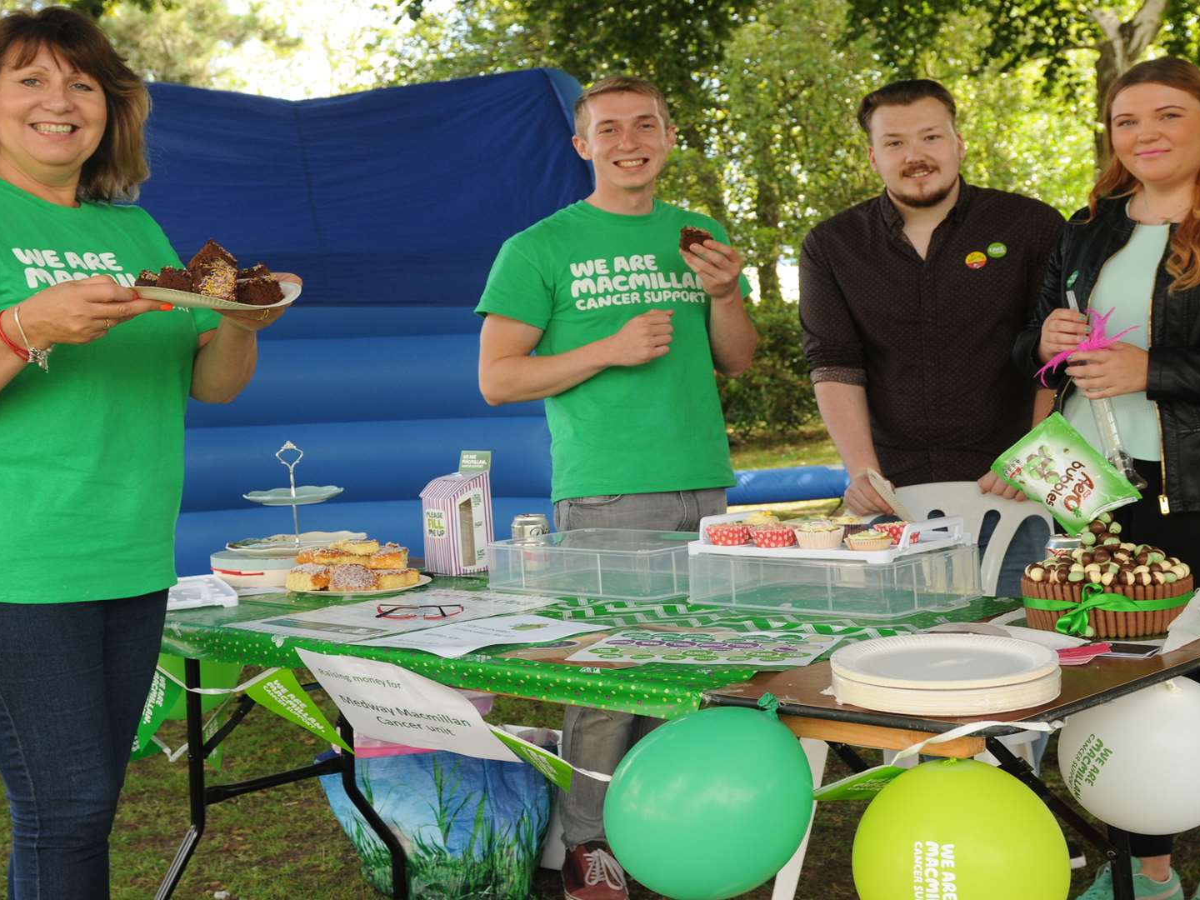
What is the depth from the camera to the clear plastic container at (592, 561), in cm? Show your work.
Edges: (489, 558), (688, 567)
Actual size across the view ≈ 37.0 cm
Apparent size = √((688 − 489)² + (567 − 558)²) = 199 px
Focal length ≈ 1410 px
Distance = focal length × actual size ÷ apparent size = 1410 × 37.0 ÷ 199 = 262.2 cm
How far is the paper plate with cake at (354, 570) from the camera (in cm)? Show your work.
Edges: (286, 578), (423, 578)
Actual size across the view ≈ 27.5 cm
Apparent size = 423 − 286 = 137 px
Distance = focal length × actual size ÷ apparent size = 1410 × 27.5 ÷ 137 = 283.0 cm
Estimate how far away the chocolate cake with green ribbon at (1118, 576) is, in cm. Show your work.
Edges: (1022, 577), (1192, 576)
Actual size across the view ≈ 24.0 cm
Apparent size = √((1192 − 1022)² + (577 − 576)²) = 170 px
Distance = focal length × actual size ÷ apparent size = 1410 × 24.0 ÷ 170 = 199.1 cm
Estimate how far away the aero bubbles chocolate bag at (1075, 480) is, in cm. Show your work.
Edges: (1043, 418), (1133, 503)
Actual size across the view ≈ 18.3 cm
Apparent size = √((1133 − 1043)² + (503 − 418)²) = 124 px
Distance = focal length × actual size ÷ apparent size = 1410 × 18.3 ÷ 124 = 208.1 cm
